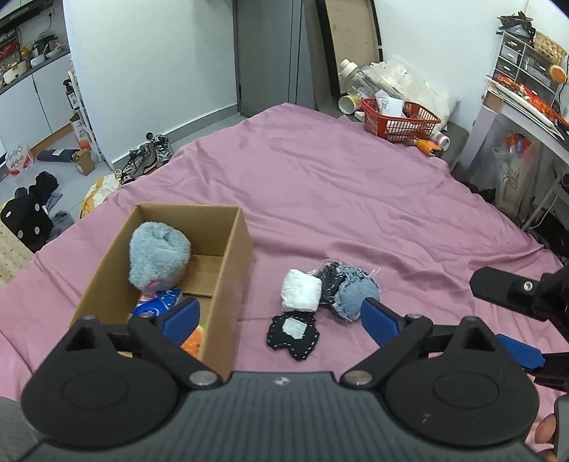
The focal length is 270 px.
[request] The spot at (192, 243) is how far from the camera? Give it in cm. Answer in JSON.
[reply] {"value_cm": 35}
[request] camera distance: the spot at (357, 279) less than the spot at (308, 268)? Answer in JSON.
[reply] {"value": true}
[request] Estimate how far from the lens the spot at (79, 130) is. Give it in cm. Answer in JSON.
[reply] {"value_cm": 124}
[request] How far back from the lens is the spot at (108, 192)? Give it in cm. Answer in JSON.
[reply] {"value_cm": 91}
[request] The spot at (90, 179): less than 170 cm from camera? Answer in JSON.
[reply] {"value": true}
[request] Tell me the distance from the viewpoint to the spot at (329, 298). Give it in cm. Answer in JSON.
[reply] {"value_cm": 29}
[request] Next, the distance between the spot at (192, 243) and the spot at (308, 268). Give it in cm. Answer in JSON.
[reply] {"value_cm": 16}
